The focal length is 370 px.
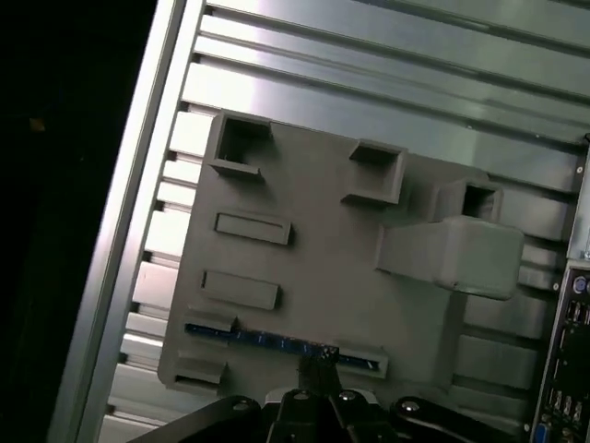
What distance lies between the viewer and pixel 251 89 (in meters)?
0.283

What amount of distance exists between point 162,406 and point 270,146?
0.212 m

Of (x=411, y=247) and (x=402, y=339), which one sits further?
(x=402, y=339)

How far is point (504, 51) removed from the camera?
0.945 feet

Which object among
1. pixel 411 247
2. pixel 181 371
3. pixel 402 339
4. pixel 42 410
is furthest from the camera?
pixel 42 410

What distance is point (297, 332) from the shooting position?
27.1 cm

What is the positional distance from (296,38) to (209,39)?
6.8 centimetres

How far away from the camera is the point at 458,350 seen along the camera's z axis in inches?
11.03

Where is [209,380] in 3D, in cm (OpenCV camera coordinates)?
(-5.7, 10.4, 24.6)

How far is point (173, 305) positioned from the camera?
27.1 centimetres

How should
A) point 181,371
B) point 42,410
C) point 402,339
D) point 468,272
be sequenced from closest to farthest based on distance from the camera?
point 468,272 < point 181,371 < point 402,339 < point 42,410

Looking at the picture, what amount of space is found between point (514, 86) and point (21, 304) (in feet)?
4.166

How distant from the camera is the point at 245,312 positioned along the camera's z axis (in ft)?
0.889

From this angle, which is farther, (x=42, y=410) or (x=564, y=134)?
(x=42, y=410)

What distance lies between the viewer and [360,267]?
27.4 centimetres

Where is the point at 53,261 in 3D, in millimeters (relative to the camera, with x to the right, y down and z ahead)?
(-700, 102, 1052)

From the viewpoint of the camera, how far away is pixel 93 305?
27.4 cm

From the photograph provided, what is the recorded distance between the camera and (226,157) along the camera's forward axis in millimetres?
256

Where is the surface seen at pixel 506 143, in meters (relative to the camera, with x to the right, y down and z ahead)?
(0.168, -0.066, 0.286)

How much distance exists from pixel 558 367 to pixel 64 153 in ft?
4.013

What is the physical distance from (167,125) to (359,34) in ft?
0.545

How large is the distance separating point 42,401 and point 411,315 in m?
1.192
